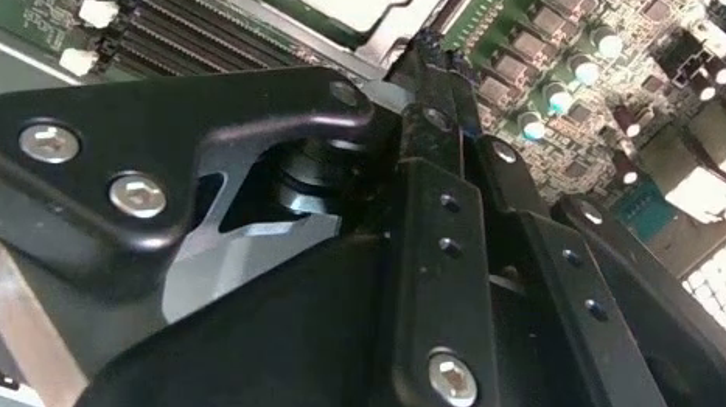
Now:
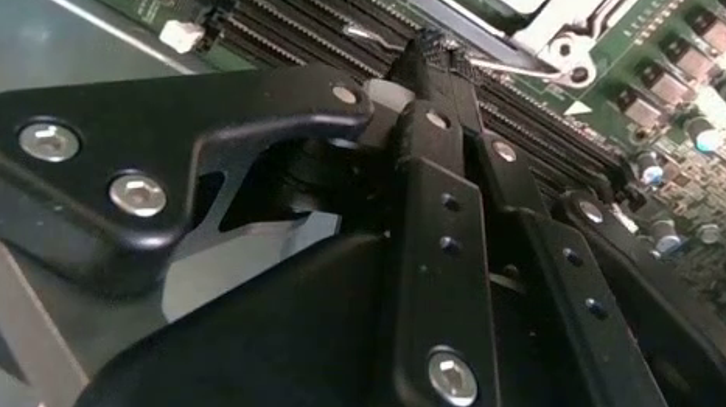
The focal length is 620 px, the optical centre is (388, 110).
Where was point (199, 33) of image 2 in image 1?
[94, 58]
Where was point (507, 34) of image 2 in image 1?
[351, 49]
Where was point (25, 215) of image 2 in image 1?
on the gripper
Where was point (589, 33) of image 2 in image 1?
hidden
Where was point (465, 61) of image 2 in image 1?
hidden
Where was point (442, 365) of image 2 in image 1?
on the gripper
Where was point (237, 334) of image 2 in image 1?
on the gripper
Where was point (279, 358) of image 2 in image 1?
on the gripper
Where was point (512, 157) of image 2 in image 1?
on the gripper
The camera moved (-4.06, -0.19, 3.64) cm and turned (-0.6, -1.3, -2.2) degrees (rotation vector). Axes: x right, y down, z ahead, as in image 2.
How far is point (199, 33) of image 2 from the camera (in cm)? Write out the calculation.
Same point in image 1: (94, 58)
Lens distortion: small
Without the rotation = (94, 58) rotated by (0.6, 1.3, 2.2) degrees = (113, 41)
Disparity in x = 113 - 199 = -86 px
Pixels from centre = 113 - 388 = -275 px
Depth = (focal length × move right - pixels from centre × move ahead) / disparity = (620 × (-4.06) - (-275) × 3.64) / (-86) = (-2517.2 - (-1001)) / (-86) = -1516.2 / (-86) = 17.6 cm
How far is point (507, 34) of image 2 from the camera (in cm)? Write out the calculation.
Same point in image 1: (351, 49)
Lens distortion: small
Without the rotation = (351, 49) rotated by (0.6, 1.3, 2.2) degrees = (368, 41)
Disparity in x = 368 - 507 = -139 px
Pixels from centre = 368 - 388 = -20 px
Depth = (focal length × move right - pixels from centre × move ahead) / disparity = (620 × (-4.06) - (-20) × 3.64) / (-139) = (-2517.2 - (-72.8)) / (-139) = -2444.4 / (-139) = 17.6 cm
